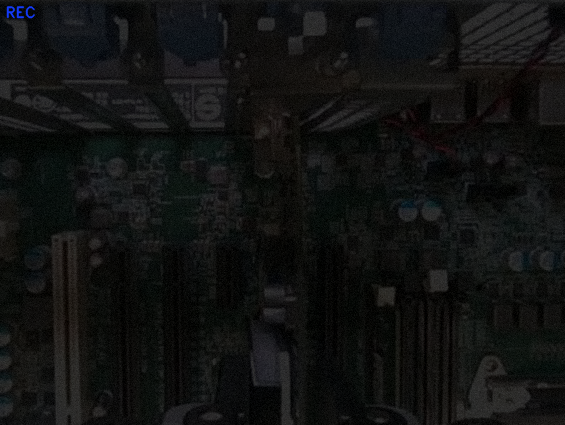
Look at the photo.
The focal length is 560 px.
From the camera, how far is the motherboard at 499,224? 23.5 cm
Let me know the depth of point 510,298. 23.7 cm
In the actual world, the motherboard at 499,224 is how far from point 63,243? 17.3 cm
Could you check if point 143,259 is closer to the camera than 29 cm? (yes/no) yes
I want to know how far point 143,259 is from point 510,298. 15.0 cm
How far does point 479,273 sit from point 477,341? 2.8 cm
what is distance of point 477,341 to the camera 23.6 cm
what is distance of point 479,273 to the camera 23.5 cm
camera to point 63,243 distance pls 20.6 cm
